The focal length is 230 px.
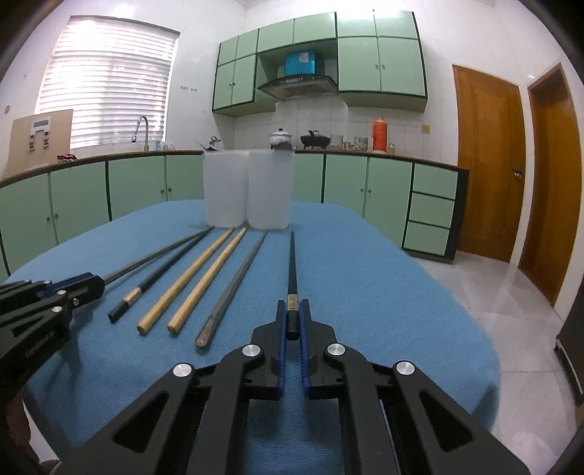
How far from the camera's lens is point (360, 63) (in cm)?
140.1

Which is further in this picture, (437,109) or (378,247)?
(437,109)

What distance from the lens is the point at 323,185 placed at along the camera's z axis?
185.0cm

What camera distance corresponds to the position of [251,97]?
6.505 feet

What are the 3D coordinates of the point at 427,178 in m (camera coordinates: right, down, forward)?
(1.030, -0.535, 1.431)

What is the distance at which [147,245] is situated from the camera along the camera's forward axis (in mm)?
259

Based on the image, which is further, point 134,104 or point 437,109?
point 437,109

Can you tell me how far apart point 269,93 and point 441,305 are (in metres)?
2.62

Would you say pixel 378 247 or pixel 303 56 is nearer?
pixel 378 247

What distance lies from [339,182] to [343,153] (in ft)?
0.81

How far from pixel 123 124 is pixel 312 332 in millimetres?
2300

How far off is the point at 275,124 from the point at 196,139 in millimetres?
950

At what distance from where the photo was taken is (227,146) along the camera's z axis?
8.694 feet

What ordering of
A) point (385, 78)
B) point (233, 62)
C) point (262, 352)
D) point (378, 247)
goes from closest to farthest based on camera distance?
point (262, 352), point (378, 247), point (385, 78), point (233, 62)

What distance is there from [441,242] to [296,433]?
187.9 cm

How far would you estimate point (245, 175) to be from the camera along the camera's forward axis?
33.8 cm

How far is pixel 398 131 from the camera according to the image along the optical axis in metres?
1.85

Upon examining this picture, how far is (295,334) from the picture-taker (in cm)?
10.6

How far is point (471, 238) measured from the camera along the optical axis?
5.899ft

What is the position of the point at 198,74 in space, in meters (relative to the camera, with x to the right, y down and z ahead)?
(-1.101, -2.046, 1.871)

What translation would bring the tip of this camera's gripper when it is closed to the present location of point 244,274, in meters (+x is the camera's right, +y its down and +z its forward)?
(-0.044, -0.013, 0.072)

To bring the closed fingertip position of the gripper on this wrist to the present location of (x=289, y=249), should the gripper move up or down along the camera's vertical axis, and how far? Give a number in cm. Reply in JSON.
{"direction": "up", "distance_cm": 3.7}

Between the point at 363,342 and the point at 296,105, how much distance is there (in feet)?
8.93

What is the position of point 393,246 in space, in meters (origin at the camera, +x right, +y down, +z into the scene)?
(0.143, -0.004, 0.295)

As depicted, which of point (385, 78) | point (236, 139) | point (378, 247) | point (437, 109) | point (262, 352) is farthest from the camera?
point (236, 139)

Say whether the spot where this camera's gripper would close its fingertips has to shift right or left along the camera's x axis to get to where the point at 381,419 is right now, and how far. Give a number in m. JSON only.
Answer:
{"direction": "right", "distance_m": 0.021}

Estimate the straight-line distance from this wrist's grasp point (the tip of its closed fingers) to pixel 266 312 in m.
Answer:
0.03
